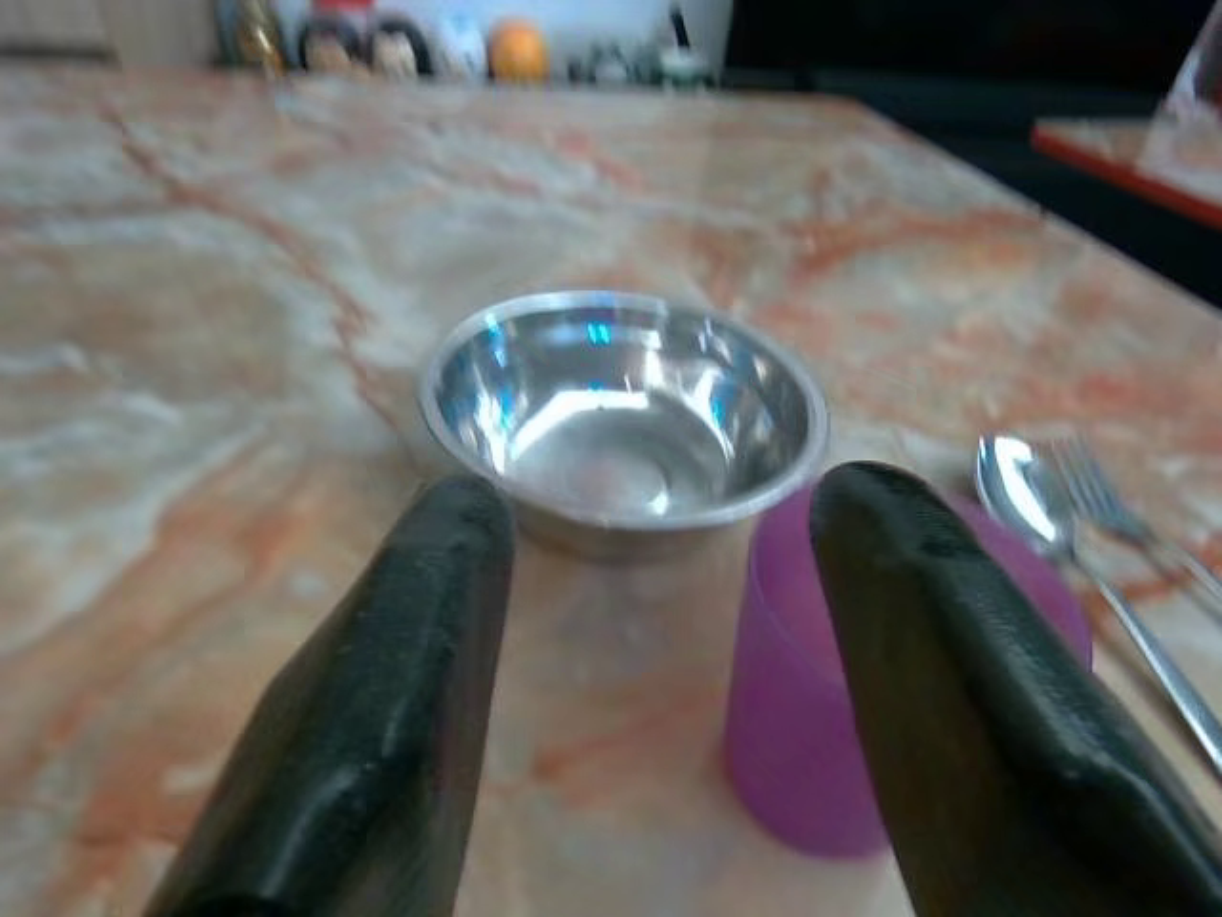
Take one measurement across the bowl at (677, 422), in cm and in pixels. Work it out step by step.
True size ≈ 14.1 cm
Edge pixels: (426, 422), (827, 422)
Apparent size = 827 - 426 = 401 px
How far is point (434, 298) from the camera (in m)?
0.422
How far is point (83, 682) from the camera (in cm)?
22.2
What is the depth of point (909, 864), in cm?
7.5
